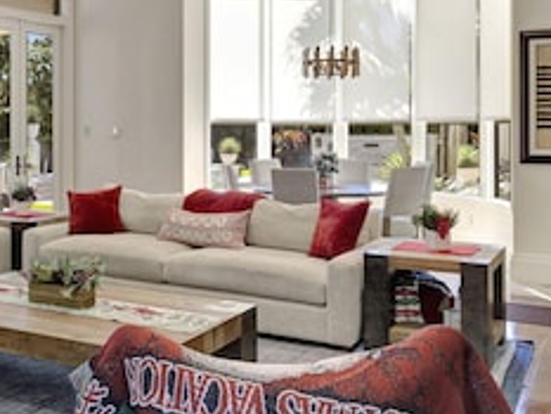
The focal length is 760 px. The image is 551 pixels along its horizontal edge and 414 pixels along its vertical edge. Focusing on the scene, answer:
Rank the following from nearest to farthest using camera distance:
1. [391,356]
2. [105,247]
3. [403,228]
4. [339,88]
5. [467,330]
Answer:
[391,356] → [467,330] → [105,247] → [403,228] → [339,88]

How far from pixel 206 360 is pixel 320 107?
745cm

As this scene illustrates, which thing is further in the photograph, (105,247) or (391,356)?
(105,247)

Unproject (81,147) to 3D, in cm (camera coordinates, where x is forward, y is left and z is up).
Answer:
(814, 213, 65)

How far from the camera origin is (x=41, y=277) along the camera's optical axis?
12.5 feet

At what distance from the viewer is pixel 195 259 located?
16.3 feet

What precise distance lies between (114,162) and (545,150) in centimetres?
419

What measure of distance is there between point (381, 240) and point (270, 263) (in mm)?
810

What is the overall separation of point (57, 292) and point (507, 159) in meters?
5.12

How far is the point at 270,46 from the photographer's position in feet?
29.1

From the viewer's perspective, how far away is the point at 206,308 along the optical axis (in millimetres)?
3815

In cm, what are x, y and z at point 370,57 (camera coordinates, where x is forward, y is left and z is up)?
(874, -106, 172)

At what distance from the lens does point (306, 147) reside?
736 cm

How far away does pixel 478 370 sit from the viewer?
5.48 ft

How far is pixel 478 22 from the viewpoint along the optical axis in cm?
790

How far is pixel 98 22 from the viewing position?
792 centimetres

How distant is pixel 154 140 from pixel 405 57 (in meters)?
2.96

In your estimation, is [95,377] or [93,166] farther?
[93,166]

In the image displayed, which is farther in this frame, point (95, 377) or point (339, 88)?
point (339, 88)

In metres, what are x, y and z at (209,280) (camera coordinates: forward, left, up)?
(4.88, 0.43, -0.45)

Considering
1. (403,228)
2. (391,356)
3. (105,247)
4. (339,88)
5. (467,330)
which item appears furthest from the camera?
(339,88)

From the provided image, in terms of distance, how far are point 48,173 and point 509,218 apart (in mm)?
4610

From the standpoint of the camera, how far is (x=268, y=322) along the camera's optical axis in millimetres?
4674
